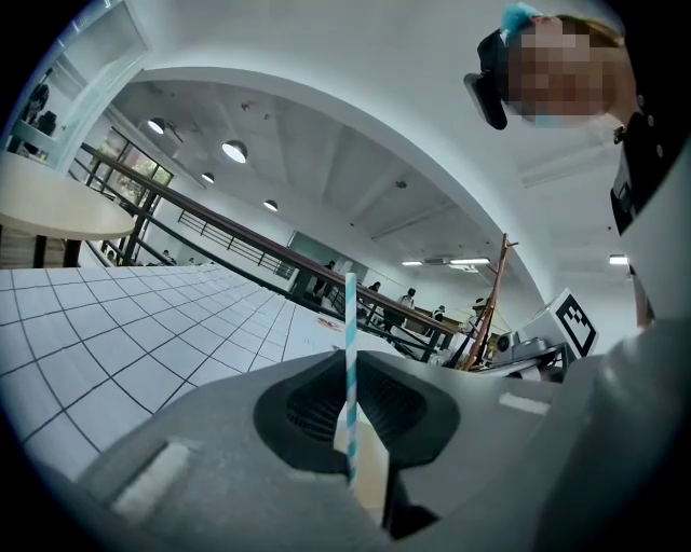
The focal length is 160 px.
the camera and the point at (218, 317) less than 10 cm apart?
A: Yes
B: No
B: No

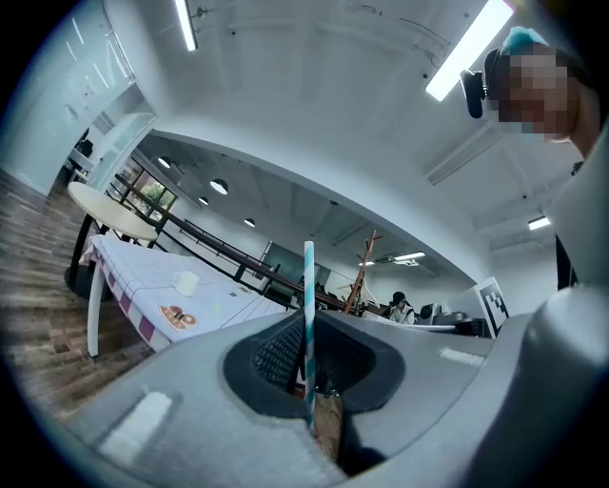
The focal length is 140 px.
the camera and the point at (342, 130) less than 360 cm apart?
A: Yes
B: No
A: Yes

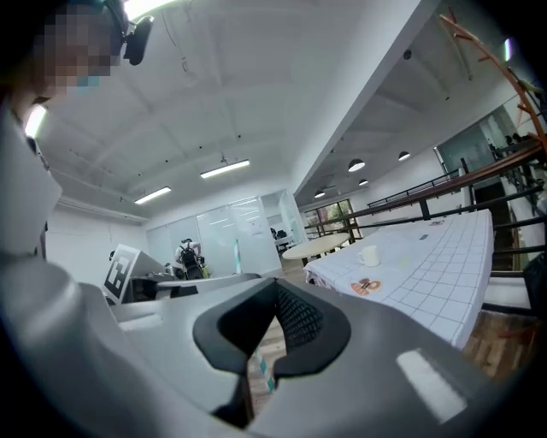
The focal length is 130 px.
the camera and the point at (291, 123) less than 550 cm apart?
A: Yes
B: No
A: Yes

